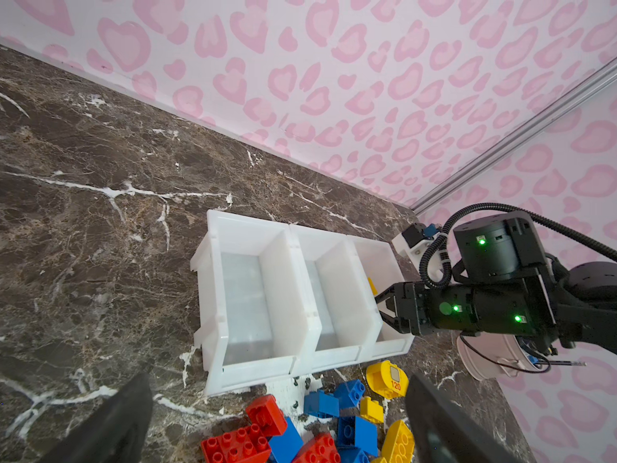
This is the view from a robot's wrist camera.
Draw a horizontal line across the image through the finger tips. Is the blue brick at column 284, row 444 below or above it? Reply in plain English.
The blue brick at column 284, row 444 appears below the finger tips in the image.
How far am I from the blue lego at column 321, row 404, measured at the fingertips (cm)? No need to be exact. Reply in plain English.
From the fingertips, the distance to the blue lego at column 321, row 404 comes to 28 cm.
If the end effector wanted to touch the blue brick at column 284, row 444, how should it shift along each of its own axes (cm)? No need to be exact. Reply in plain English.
Using the gripper's own axes, the move from the fingertips to the blue brick at column 284, row 444 is 1 cm to the right, 24 cm down and 10 cm forward.
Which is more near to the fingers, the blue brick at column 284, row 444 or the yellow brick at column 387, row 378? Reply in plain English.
Given the blue brick at column 284, row 444 and the yellow brick at column 387, row 378, the closer one to the gripper is the blue brick.
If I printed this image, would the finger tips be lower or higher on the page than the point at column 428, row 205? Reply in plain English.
The finger tips are lower in the image.
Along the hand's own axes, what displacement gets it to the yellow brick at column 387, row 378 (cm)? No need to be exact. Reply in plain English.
In the tool frame, the offset from the fingertips to the yellow brick at column 387, row 378 is 17 cm to the right, 28 cm down and 21 cm forward.
